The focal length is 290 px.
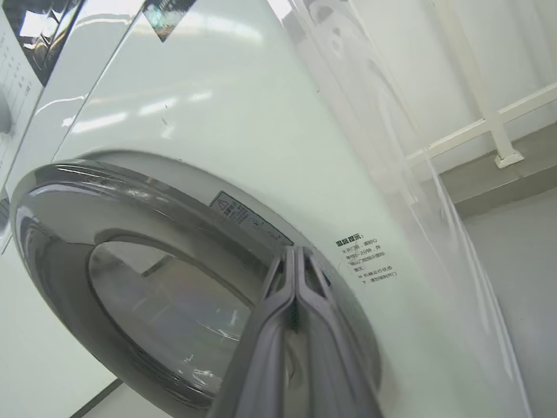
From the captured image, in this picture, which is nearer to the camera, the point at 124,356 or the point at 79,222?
the point at 79,222

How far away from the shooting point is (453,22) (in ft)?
2.42

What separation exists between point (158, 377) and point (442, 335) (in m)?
0.44

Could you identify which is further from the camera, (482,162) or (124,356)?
(482,162)

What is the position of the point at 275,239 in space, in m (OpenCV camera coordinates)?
(-0.002, 0.021, 0.191)

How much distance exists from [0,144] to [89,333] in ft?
0.96

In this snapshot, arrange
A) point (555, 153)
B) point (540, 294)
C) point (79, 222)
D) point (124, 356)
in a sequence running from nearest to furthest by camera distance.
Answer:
point (79, 222)
point (124, 356)
point (540, 294)
point (555, 153)

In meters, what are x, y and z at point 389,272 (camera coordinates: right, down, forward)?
(0.086, 0.049, 0.218)

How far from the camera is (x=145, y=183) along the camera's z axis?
192 mm

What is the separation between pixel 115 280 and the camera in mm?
420

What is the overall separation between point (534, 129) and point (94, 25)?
124.9cm

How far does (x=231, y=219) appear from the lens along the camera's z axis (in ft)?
0.63

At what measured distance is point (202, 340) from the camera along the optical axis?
1.611 feet

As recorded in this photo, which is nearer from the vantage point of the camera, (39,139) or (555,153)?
(39,139)

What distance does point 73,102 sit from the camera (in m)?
0.24

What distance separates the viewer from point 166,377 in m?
0.46

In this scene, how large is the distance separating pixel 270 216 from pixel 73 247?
0.24 meters

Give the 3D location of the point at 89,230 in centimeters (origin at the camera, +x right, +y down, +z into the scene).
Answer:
(-16.7, 1.9, 25.0)

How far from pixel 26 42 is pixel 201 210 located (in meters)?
0.21

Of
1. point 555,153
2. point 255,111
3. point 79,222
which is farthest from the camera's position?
point 555,153

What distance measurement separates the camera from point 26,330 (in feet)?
4.39

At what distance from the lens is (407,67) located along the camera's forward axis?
0.91 metres

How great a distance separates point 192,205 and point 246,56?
0.10 metres
